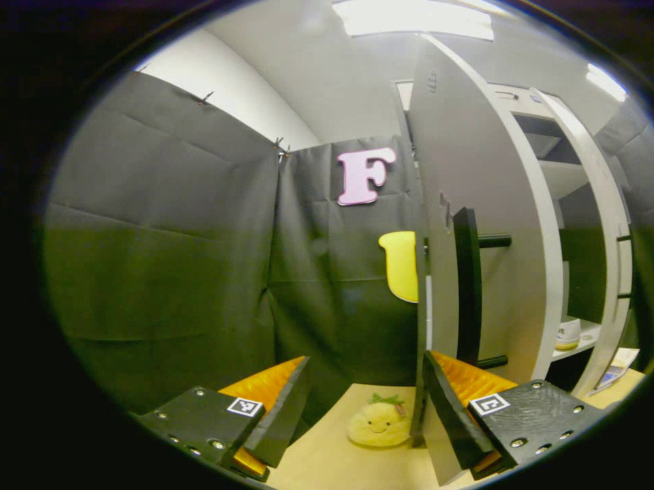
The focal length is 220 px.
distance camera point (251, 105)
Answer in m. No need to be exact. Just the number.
1.50

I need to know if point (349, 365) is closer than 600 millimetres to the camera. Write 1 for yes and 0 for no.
0

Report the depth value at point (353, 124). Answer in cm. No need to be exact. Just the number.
241

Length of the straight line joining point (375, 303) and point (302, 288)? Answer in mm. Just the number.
346

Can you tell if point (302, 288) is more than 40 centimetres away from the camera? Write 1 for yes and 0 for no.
1

